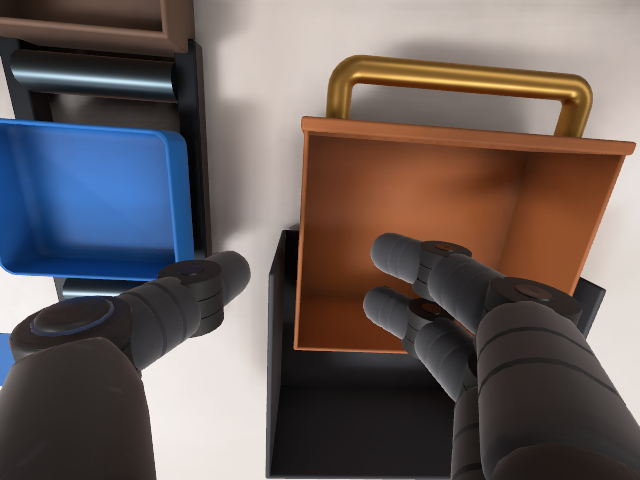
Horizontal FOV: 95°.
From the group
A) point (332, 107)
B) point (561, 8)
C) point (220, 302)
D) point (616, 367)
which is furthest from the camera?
point (616, 367)

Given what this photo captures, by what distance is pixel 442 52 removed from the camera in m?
0.237

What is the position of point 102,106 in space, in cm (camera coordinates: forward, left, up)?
(24.0, 17.9, 11.0)

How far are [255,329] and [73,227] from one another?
18.5 cm

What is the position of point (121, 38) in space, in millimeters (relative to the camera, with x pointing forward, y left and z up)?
(191, 130, 132)

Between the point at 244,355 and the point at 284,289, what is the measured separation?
0.095 m

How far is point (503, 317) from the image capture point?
0.077 metres

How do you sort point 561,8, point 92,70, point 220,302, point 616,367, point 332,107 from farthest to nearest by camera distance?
point 616,367, point 561,8, point 92,70, point 332,107, point 220,302

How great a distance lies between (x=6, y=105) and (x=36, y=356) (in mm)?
287

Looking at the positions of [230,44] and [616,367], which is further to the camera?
[616,367]

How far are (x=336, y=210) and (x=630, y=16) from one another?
11.04 inches

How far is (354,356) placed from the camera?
324mm

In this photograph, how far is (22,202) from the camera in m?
0.226

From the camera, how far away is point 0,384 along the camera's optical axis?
1.055 ft

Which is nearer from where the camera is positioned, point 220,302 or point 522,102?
point 220,302

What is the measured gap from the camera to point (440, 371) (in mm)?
112

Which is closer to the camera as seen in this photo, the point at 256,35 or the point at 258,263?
the point at 256,35

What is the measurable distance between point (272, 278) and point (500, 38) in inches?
10.28

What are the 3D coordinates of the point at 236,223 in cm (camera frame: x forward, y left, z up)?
(27.5, 7.9, 1.6)

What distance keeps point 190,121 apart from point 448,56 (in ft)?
0.703

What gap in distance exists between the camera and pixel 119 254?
0.813ft

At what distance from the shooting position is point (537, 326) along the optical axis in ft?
0.226

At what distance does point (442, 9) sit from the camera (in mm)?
227
